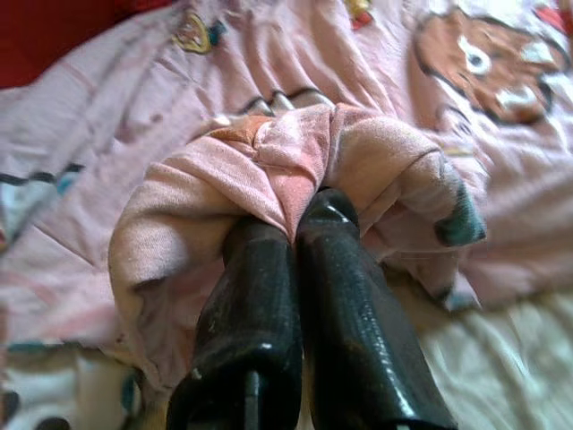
Camera-wise, the spot at [497, 111] or the spot at [324, 185], which is closer?
the spot at [324, 185]
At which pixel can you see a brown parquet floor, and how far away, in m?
I can't tell, because I don't see any brown parquet floor.
How far away does the spot at [197, 248] sit from the point where this was shot? Roughly is fine.
0.09 m
